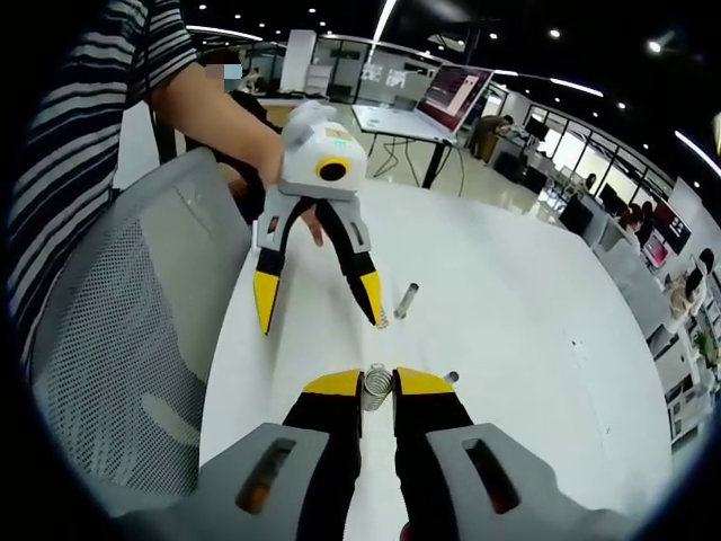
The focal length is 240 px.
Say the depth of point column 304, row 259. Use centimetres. 35 centimetres
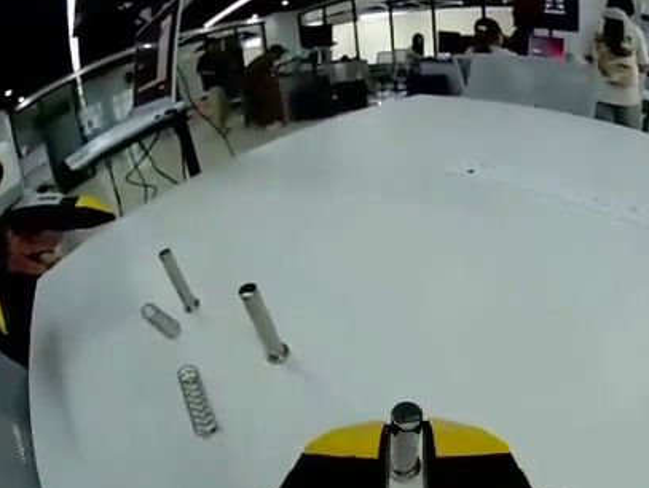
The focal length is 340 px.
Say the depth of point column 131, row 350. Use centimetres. 25 centimetres
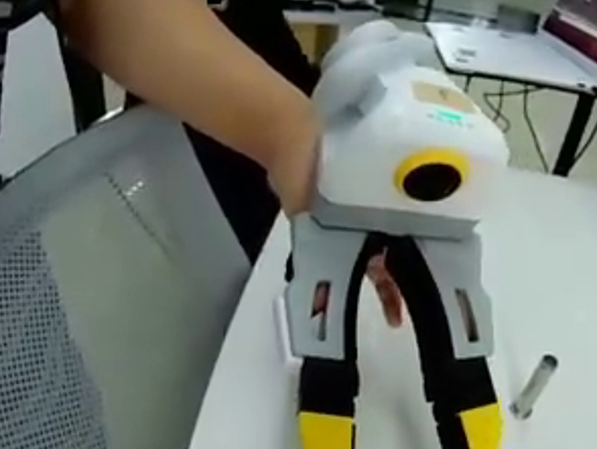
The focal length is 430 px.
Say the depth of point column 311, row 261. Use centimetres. 18 centimetres
